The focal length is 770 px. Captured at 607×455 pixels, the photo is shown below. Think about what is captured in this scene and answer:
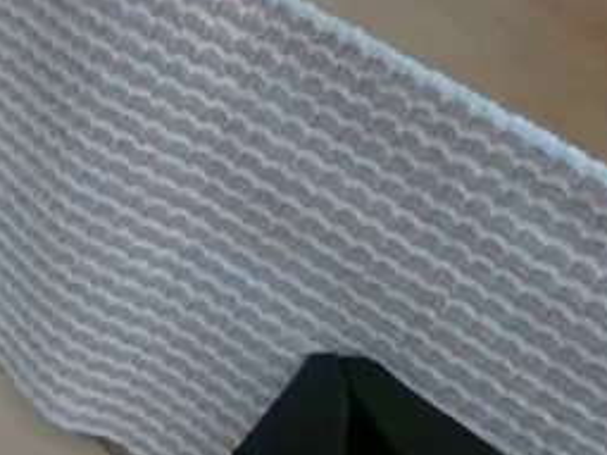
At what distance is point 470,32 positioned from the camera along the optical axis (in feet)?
0.301

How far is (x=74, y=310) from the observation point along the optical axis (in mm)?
113

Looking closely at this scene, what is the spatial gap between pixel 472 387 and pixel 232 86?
4.9 centimetres

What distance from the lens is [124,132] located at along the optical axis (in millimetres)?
106

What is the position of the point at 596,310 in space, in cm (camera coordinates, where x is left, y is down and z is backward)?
(-3.4, 1.0, -9.2)

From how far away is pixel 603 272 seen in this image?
0.091 meters

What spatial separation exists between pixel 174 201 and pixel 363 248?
27 mm

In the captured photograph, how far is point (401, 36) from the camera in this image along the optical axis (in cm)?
9.4

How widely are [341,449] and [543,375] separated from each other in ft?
0.104

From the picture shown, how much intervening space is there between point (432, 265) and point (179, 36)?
0.044 m

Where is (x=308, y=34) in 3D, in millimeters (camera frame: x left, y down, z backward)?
(-1, -24, -96)

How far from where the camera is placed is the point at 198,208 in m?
0.105

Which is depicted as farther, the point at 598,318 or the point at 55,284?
the point at 55,284

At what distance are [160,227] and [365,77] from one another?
35mm

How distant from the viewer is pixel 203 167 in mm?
104

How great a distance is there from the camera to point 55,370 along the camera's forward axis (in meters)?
0.116

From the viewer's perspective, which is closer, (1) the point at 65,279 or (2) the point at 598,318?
(2) the point at 598,318

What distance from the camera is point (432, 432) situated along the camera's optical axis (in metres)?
0.080

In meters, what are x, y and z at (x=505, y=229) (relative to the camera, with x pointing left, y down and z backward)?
(-0.024, 0.000, -0.094)

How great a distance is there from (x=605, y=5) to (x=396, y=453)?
2.12 inches
